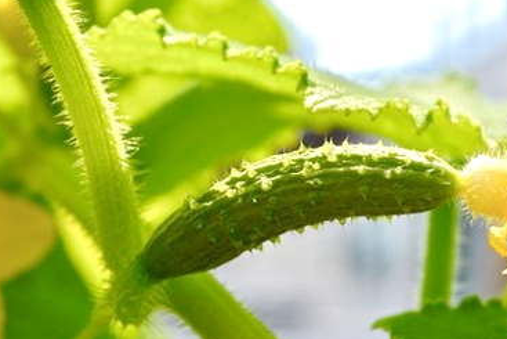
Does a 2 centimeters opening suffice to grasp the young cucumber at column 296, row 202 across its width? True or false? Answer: True.
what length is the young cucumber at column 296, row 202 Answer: 3.9 centimeters.
